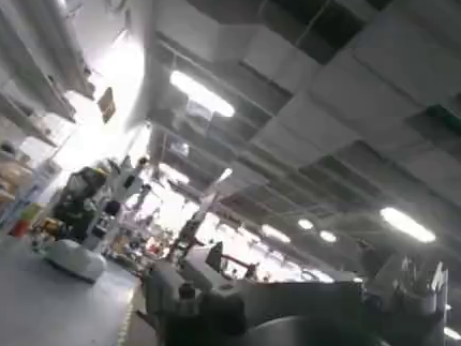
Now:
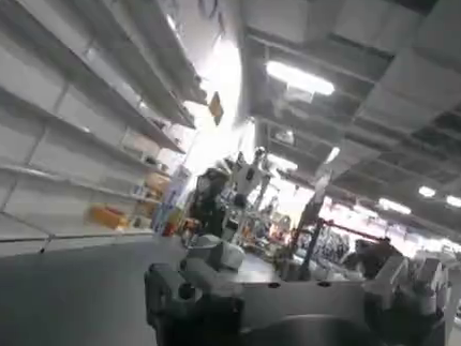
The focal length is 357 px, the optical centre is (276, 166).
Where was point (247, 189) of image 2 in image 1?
[122, 196]
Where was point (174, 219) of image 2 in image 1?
[28, 217]
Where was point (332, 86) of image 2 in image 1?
[233, 109]
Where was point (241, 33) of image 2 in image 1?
[150, 36]
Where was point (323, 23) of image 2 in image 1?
[232, 48]
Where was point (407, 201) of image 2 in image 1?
[288, 231]
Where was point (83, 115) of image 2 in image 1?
out of view
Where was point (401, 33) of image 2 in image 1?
[301, 76]
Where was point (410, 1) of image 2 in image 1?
[311, 50]
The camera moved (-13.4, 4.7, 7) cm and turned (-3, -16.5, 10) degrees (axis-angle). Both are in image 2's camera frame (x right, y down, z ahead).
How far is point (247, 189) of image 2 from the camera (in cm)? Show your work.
Same point in image 1: (122, 196)
Lens distortion: small
Corrected for the turn = (122, 196) rotated by (3, 16.5, -10) degrees = (238, 191)
Shift in x = 238 - 247 = -9 px, too small to triangulate
Depth ≈ 474.4 cm
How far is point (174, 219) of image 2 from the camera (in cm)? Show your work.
Same point in image 1: (28, 217)
Lens distortion: small
Corrected for the turn = (28, 217) rotated by (3, 16.5, -10) degrees = (168, 221)
Shift in x = 168 - 174 = -6 px, too small to triangulate
Depth ≈ 500.1 cm
